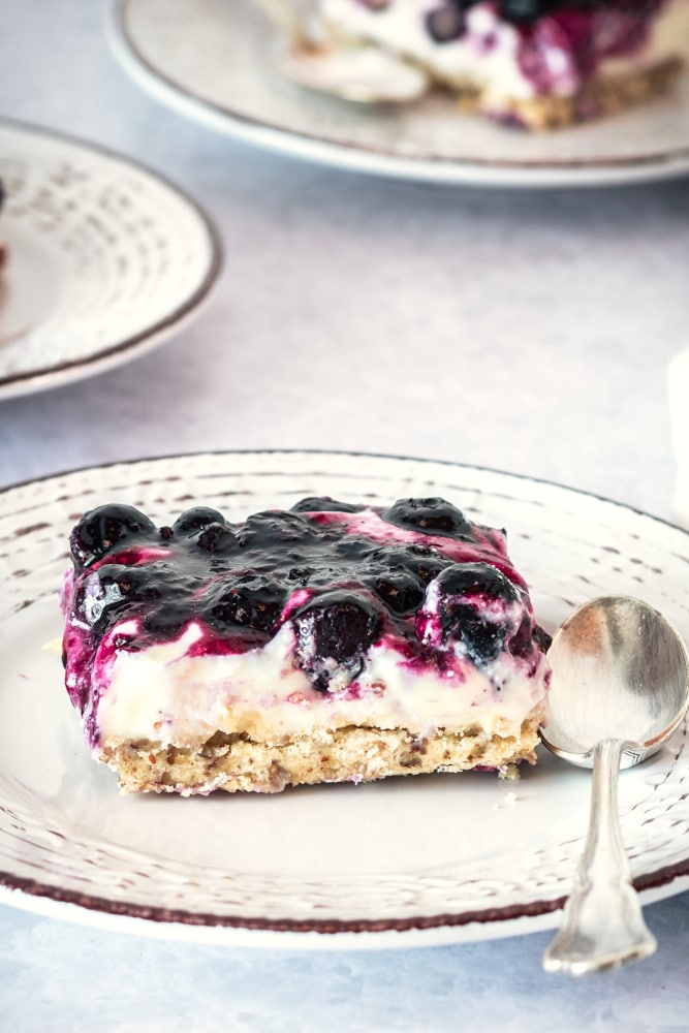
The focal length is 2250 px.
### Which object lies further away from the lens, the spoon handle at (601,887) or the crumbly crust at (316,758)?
the crumbly crust

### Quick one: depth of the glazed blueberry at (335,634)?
about 0.423 m

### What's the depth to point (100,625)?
about 0.433 m

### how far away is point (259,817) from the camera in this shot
about 0.426 m

